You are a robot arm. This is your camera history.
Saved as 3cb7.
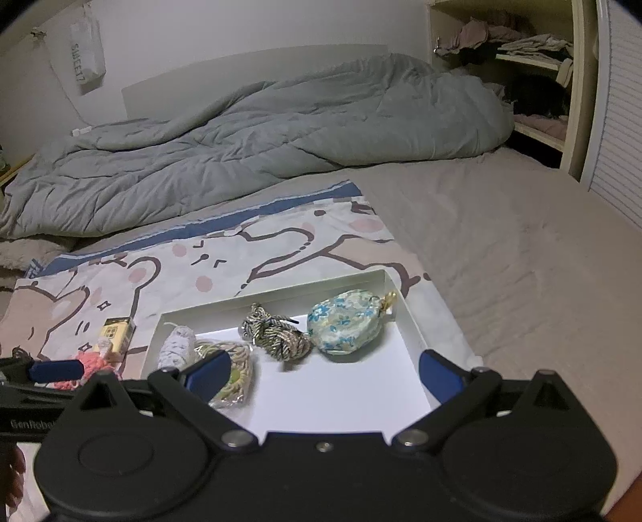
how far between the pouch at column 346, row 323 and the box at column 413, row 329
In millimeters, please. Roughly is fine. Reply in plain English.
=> approx 74 mm
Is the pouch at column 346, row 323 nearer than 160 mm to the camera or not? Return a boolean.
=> false
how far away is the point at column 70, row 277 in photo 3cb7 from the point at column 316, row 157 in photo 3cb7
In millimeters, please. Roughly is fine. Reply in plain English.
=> Somewhere around 716 mm.
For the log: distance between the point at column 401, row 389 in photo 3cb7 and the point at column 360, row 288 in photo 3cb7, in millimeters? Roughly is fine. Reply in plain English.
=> Just about 145 mm.
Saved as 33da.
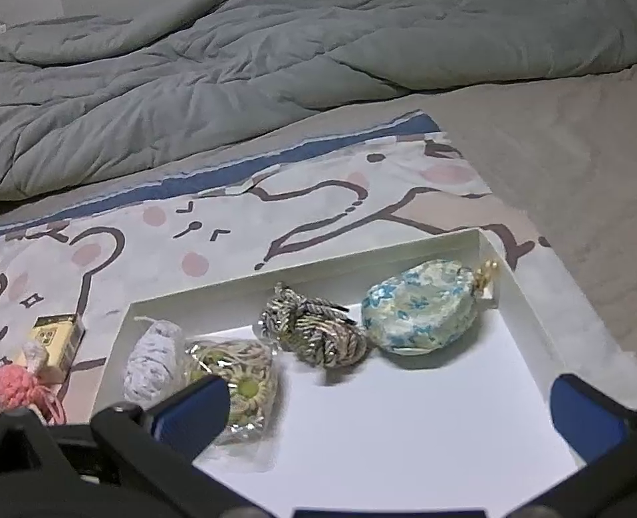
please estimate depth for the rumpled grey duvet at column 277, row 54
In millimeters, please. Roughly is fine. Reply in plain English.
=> Looks like 812 mm.
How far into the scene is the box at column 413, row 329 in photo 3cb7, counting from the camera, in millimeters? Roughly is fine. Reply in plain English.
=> It's roughly 309 mm from the lens.
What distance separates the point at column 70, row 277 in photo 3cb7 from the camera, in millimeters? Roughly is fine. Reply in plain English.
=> The camera is 517 mm from the point at column 70, row 277 in photo 3cb7.
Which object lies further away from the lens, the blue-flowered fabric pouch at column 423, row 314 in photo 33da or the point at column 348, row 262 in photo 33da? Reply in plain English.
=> It would be the point at column 348, row 262 in photo 33da.
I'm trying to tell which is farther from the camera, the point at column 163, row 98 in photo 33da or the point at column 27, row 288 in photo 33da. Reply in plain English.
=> The point at column 163, row 98 in photo 33da is further away.
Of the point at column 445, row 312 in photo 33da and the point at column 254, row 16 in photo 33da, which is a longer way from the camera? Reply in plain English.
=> Probably the point at column 254, row 16 in photo 33da.
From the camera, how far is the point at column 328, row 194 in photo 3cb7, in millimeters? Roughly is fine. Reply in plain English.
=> That's 670 mm.
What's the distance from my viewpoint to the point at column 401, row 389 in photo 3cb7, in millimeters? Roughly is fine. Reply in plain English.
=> Depth: 298 mm.
